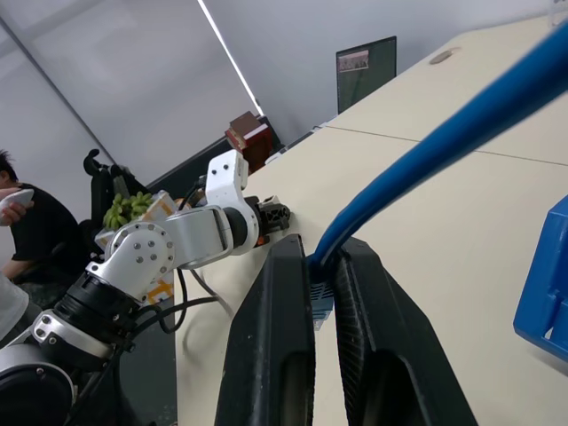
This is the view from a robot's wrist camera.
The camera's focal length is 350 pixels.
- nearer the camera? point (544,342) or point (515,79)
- Point (515,79) is the nearer one.
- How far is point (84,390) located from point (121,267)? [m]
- It comes to 0.118 m.
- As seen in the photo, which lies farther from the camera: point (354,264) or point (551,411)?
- That would be point (551,411).
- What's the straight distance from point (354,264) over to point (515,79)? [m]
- Looks like 0.045 m.
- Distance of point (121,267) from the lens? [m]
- 0.283 m, roughly.
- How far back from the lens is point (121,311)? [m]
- Close to 0.285 m.
